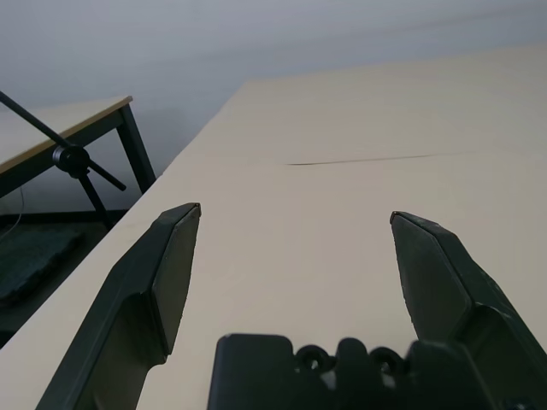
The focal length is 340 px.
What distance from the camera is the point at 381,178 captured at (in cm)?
37.4

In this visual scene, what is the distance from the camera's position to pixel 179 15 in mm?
1225

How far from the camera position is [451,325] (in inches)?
3.20

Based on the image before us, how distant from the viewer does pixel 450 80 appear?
639 millimetres

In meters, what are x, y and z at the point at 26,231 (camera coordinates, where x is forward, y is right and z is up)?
(2.002, -1.466, -0.143)

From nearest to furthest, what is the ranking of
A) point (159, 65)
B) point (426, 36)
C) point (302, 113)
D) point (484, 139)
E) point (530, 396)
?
1. point (530, 396)
2. point (484, 139)
3. point (302, 113)
4. point (426, 36)
5. point (159, 65)

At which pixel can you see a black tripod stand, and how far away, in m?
(73, 157), 0.645 m

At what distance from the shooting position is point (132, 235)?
0.364m

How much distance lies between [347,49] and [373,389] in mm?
1196

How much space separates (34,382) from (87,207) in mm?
1914

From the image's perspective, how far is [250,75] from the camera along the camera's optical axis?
4.180 ft

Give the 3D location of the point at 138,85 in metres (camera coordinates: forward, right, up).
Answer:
(1.449, -0.579, 0.525)

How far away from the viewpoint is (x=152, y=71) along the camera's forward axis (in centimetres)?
139.0

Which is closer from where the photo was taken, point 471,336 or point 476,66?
point 471,336

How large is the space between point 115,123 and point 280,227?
0.919 m

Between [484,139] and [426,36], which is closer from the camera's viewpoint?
[484,139]

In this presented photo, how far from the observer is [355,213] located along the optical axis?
326 mm

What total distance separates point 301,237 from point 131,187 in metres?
1.712
